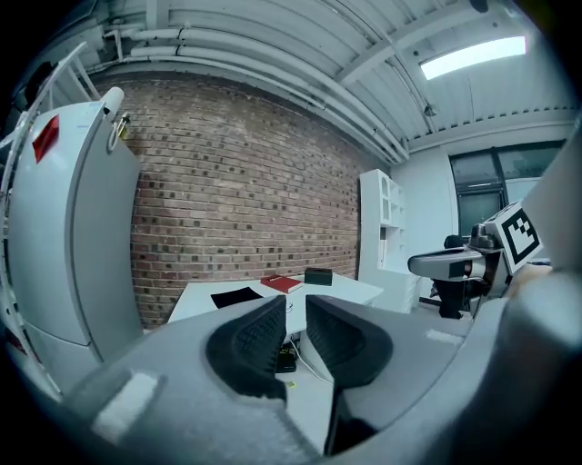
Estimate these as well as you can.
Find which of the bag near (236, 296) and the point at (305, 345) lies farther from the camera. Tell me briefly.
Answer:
the point at (305, 345)
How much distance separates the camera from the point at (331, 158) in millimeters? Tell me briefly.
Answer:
Approximately 1423 millimeters.
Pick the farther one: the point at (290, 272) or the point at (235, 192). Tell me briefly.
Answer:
Looks like the point at (290, 272).
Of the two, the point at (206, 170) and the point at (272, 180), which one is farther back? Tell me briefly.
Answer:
The point at (272, 180), by depth.
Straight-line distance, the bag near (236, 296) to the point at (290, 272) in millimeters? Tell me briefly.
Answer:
About 558 millimeters apart.
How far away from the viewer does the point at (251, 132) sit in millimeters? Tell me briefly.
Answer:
I'd estimate 970 millimeters.
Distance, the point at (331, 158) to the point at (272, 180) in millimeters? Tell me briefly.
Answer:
807 millimeters
